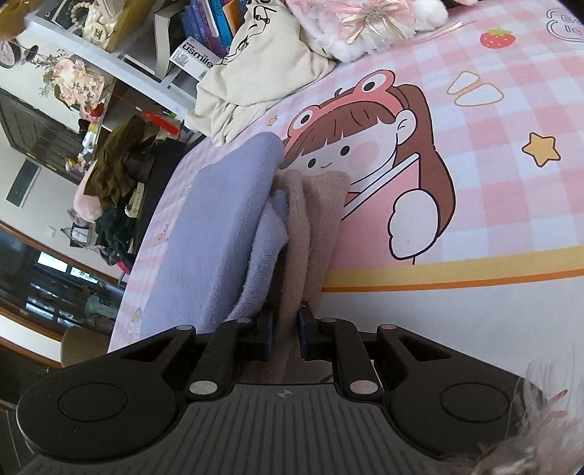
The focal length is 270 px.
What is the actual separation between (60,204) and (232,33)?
2.551 metres

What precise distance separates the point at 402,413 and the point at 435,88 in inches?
8.92

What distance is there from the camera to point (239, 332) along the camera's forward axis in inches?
3.67

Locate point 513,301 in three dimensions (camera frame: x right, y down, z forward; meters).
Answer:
(0.106, 0.026, 0.089)

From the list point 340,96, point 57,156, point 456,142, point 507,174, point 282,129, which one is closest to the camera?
point 507,174

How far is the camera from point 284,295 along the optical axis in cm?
13.8

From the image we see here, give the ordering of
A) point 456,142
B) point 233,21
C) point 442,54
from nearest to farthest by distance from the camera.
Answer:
point 456,142 → point 442,54 → point 233,21

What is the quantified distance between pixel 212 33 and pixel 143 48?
20.3 cm

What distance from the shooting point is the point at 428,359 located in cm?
7.1

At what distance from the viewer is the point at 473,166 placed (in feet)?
0.423

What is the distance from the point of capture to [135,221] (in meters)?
0.702

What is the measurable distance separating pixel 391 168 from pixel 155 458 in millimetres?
196

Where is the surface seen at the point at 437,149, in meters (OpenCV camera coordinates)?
(0.103, -0.062, 0.152)

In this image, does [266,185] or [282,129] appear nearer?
[266,185]

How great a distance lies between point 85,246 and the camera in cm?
212.8

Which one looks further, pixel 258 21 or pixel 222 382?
pixel 258 21

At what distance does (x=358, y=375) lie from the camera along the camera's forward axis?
0.202ft

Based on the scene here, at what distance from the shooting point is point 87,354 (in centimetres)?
145.6

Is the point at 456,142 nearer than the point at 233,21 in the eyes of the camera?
Yes

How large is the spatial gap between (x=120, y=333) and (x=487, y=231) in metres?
0.648

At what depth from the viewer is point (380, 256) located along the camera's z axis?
15.6 centimetres

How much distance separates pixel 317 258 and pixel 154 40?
68.0 centimetres

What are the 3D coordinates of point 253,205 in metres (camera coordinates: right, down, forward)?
(-0.017, -0.023, 0.161)
